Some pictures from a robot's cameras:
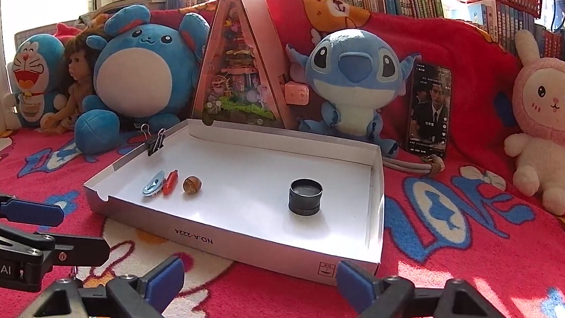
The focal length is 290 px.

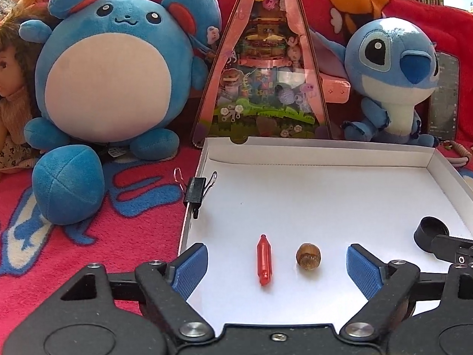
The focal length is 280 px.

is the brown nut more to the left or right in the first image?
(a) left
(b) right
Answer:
(a) left
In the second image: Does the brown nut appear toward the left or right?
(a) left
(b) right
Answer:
(b) right
